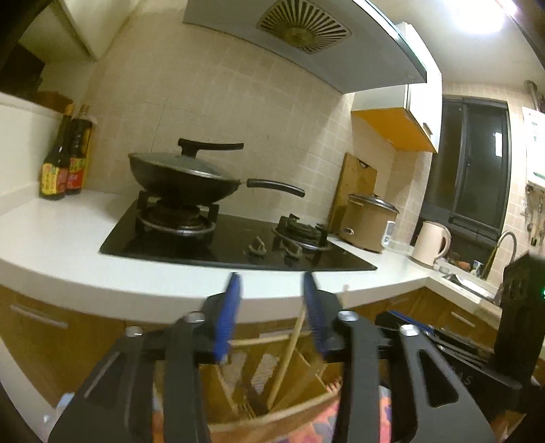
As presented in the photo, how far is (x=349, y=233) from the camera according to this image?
919 mm

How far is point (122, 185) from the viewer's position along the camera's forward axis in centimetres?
62.9

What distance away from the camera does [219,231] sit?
1.808 ft

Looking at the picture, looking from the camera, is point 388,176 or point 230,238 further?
point 388,176

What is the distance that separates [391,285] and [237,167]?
706 mm

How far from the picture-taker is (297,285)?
37.7 cm

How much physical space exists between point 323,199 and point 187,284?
926 mm

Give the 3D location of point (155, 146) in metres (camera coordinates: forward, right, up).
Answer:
(0.651, -0.434, 0.296)

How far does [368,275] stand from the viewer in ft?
1.785

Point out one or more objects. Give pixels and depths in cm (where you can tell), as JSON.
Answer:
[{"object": "chopstick", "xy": [288, 354], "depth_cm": 16.8}, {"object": "lidded wok", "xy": [184, 177], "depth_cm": 38.3}, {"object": "black gas hob", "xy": [235, 245], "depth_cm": 47.4}, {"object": "wooden utensil holder", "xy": [269, 382]}, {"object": "kettle", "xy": [431, 242], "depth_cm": 88.0}, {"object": "rice cooker", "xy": [370, 218], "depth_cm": 85.7}]

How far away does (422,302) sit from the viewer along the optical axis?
73.5 cm

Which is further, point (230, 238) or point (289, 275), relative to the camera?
point (230, 238)

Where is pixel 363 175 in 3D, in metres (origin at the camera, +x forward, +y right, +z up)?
(1.144, 0.546, 0.303)

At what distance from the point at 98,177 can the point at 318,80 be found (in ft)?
3.558

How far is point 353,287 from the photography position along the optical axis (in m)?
0.433

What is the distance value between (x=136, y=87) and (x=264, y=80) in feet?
1.742

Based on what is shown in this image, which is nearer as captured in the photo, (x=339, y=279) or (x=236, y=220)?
(x=339, y=279)

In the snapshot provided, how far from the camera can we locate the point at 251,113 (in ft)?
2.547
